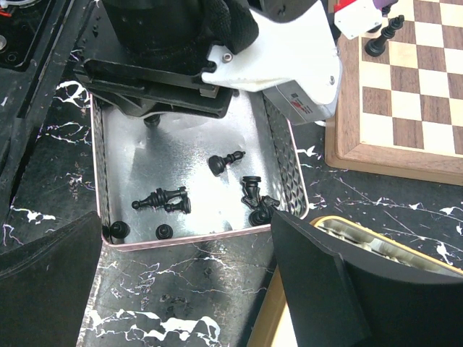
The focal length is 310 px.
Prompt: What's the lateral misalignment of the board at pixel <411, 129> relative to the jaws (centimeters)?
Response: right by 22.0

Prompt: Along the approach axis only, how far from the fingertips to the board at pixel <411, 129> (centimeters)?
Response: 14.8

